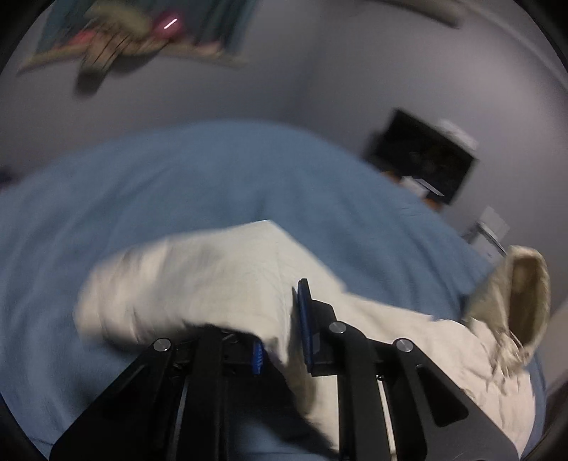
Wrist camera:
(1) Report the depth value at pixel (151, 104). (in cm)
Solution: 95.6cm
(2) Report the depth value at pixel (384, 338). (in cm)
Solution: 23.0cm
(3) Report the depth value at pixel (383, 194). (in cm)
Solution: 74.5cm
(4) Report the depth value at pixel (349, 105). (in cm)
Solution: 152.3cm
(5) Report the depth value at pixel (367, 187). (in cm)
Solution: 73.0cm
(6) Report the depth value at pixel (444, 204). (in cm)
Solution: 133.9cm
